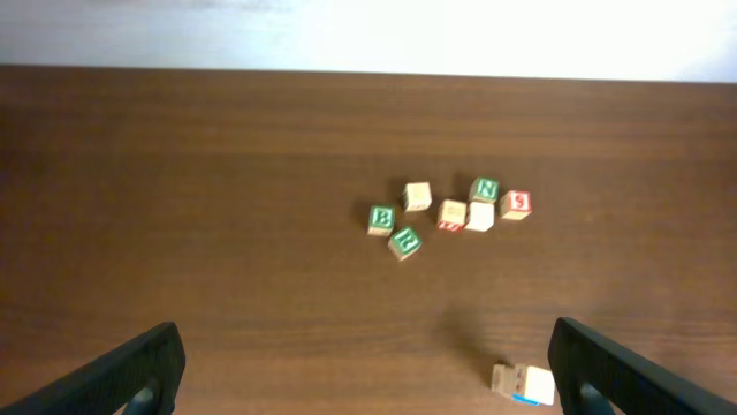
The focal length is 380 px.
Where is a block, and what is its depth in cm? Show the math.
Location: (382, 217)
Edge pixels: (380, 235), (383, 206)
Span in pixels = √((383 - 380)² + (235 - 206)²) = 29 px
Real span ≈ 3.9 cm
Distance = focal length × real span / span in pixels = 380 × 3.9 / 29 = 51.1 cm
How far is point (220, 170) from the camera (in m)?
0.527
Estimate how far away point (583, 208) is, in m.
0.548
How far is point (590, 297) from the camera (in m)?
0.501
